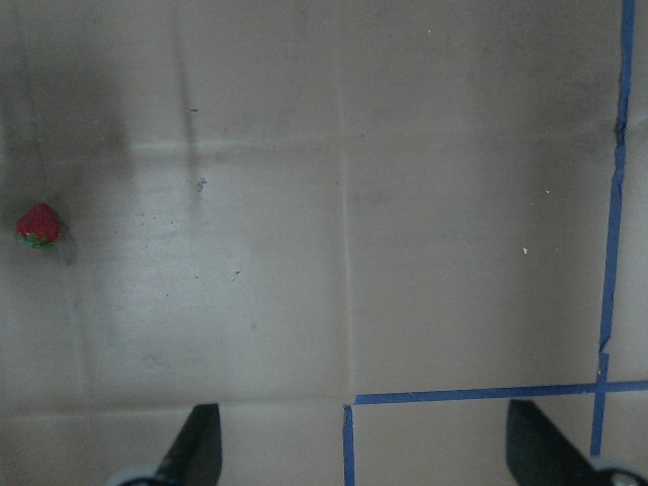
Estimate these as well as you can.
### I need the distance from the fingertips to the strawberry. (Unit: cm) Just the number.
35

